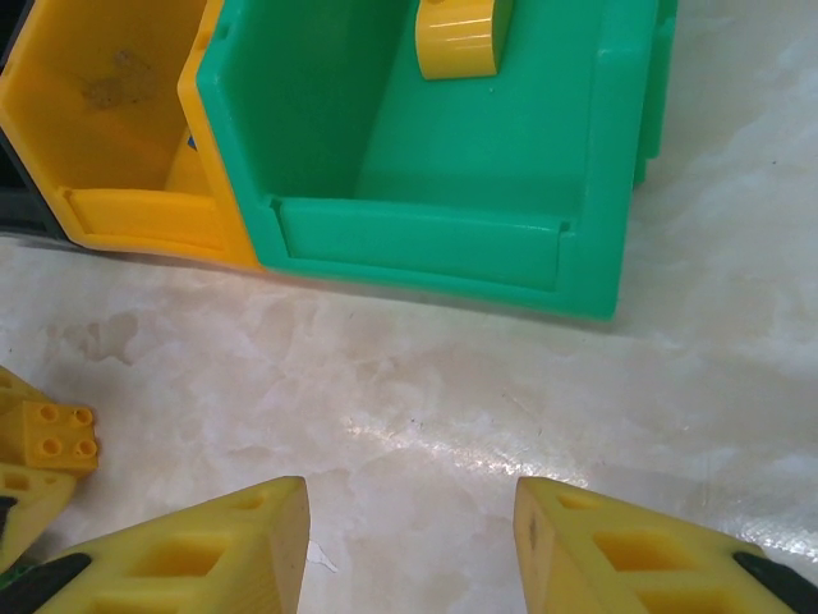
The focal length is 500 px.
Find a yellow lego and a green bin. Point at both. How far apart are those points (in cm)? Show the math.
Yellow lego: at (460, 31), depth ≈ 18.9 cm
Green bin: at (422, 244), depth ≈ 14.8 cm
Difference across the image ≈ 8.8 cm
Depth difference = 18.9 - 14.8 = 4.1 cm
Distance = √(difference across the image² + depth difference²) = √(8.8² + 4.1²) = 9.7 cm
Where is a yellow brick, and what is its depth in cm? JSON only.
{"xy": [58, 436], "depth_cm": 23.0}
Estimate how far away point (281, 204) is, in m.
0.164
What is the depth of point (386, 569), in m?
0.166
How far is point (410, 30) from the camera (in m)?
0.222
